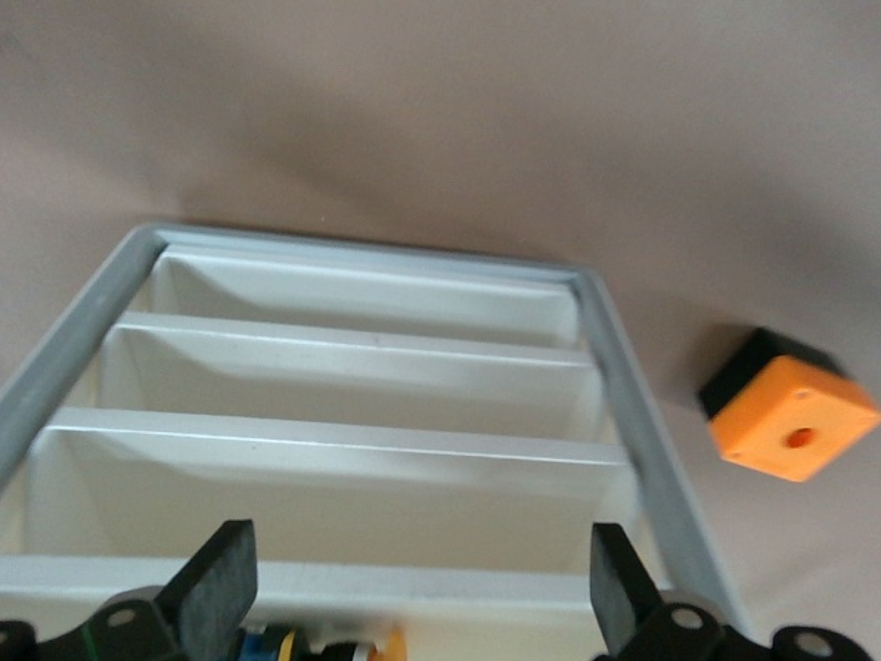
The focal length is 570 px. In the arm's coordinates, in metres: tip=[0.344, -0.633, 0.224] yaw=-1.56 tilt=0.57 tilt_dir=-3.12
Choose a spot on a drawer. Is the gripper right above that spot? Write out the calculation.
Drawer: pixel (470, 590)
Where the gripper would land: (436, 208)
Error right in the image ≈ 0.014 m
Error up in the image ≈ -0.044 m
Image right, in the arm's axes = (cos(yaw), sin(yaw)) = (cos(-1.56), sin(-1.56)) = (0.011, -1.000)
Image up, in the arm's axes = (-sin(yaw), cos(yaw)) = (1.000, 0.011)
Move = error right × image right + error up × image up = 0.014 × (0.011, -1.000) + (-0.044) × (1.000, 0.011) = (-0.044, -0.014) m
Target = tip + move = (0.344, -0.633) + (-0.044, -0.014) = (0.300, -0.647) m
Length of the move = √((-0.044)² + (-0.014)²) = 0.046 m
Lined up (within 0.02 m)? 0.046 ≥ 0.02, so no
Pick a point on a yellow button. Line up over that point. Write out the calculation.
Yellow button: pixel (375, 660)
Where the gripper would land: (436, 208)
Error right in the image ≈ -0.022 m
Error up in the image ≈ -0.071 m
Image right, in the arm's axes = (cos(yaw), sin(yaw)) = (cos(-1.56), sin(-1.56)) = (0.011, -1.000)
Image up, in the arm's axes = (-sin(yaw), cos(yaw)) = (1.000, 0.011)
Move = error right × image right + error up × image up = -0.022 × (0.011, -1.000) + (-0.071) × (1.000, 0.011) = (-0.071, 0.021) m
Target = tip + move = (0.344, -0.633) + (-0.071, 0.021) = (0.273, -0.612) m
Length of the move = √((-0.071)² + 0.021²) = 0.074 m
Lined up before the move (within 0.02 m)? 0.074 ≥ 0.02, so no
